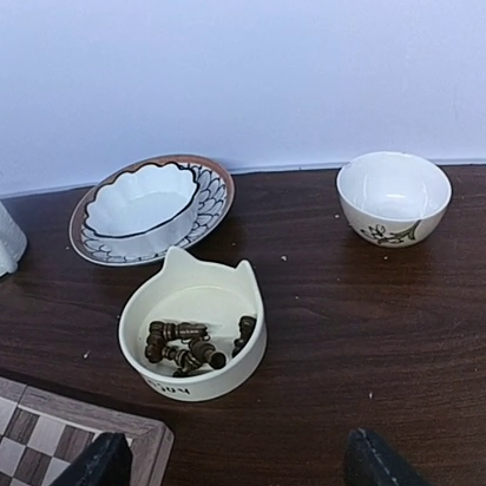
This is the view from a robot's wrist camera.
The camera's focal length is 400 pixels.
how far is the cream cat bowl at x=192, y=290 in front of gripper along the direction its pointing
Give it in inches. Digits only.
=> 10.8
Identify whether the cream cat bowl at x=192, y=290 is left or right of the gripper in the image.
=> left
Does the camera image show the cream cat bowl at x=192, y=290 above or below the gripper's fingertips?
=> Above
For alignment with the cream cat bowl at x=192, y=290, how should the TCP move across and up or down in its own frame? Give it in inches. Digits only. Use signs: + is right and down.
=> (-1.6, 4.5)
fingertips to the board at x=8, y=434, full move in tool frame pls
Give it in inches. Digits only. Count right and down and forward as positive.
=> (-7.7, 7.2, 5.1)
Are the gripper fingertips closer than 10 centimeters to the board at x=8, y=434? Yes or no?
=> No
